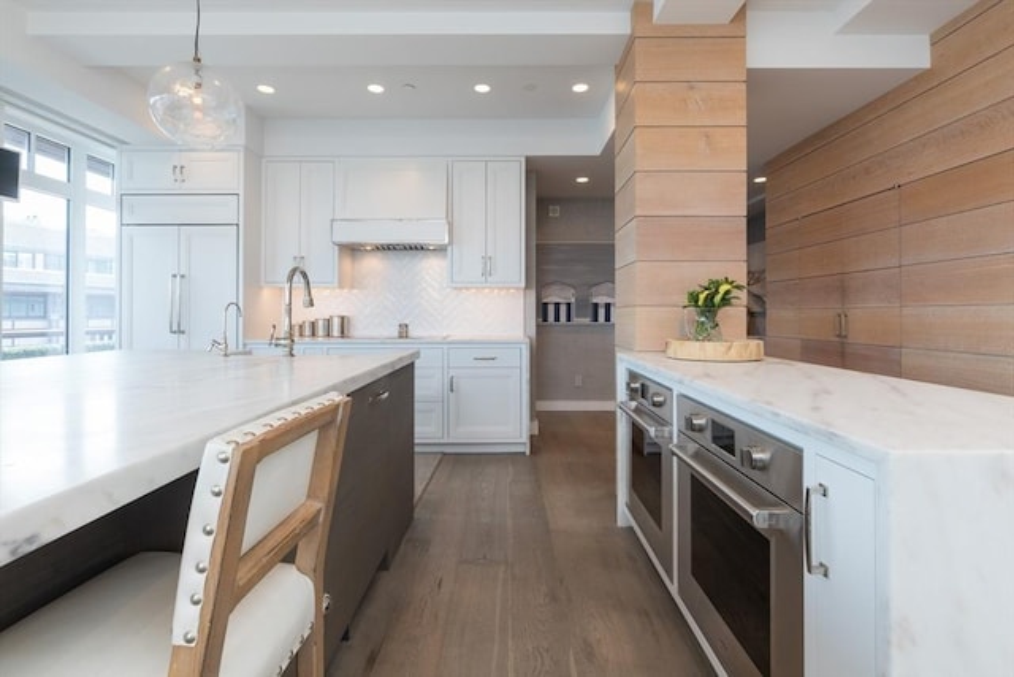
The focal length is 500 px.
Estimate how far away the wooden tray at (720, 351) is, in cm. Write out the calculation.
Edge pixels: (665, 351), (764, 350)
Physical size ≈ 40.2 cm
Size in the image = √((764 − 665)² + (351 − 350)²) = 99 px
Depth = focal length × physical size / size in the image = 500 × 40.2 / 99 = 203.0 cm
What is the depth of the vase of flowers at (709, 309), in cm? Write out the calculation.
Edge pixels: (714, 278), (714, 340)
Physical size ≈ 26.9 cm
Size in the image = 340 − 278 = 62 px
Depth = focal length × physical size / size in the image = 500 × 26.9 / 62 = 216.9 cm
